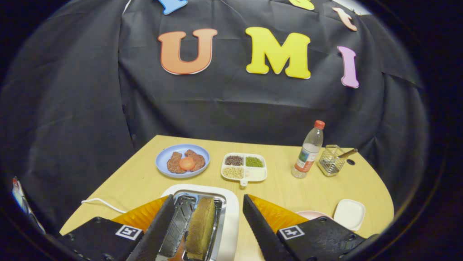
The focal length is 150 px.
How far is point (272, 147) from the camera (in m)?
0.665
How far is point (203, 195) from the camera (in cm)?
19.9
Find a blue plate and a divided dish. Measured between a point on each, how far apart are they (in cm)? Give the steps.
Blue plate: at (162, 158), depth ≈ 52.4 cm
Divided dish: at (257, 176), depth ≈ 45.0 cm
Offset across the image ≈ 34.6 cm
Depth offset = 52.4 − 45.0 = 7.4 cm
Straight-line distance = √(offset across the image² + depth offset²) = √(34.6² + 7.4²) = 35.4 cm
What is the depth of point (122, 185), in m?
0.384
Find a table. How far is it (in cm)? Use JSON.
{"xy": [282, 188], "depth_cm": 39.3}
